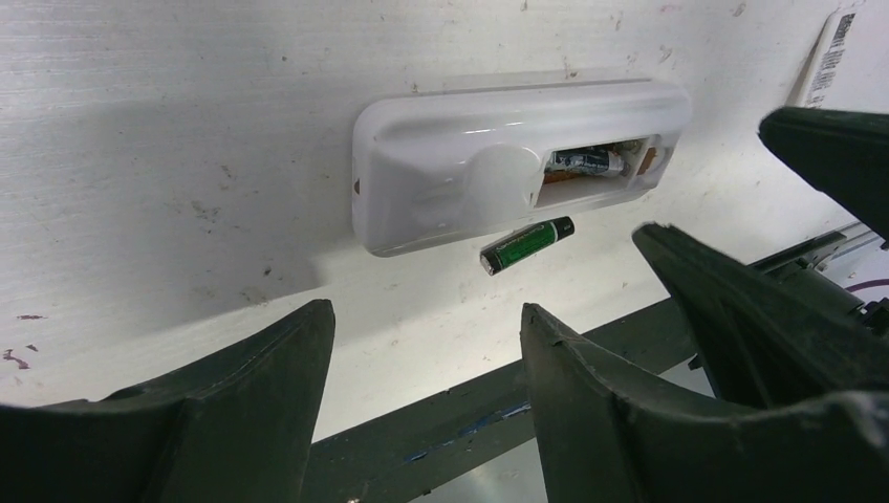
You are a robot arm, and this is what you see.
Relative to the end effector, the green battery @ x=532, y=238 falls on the right.
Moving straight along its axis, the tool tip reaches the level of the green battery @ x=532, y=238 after five centimetres.
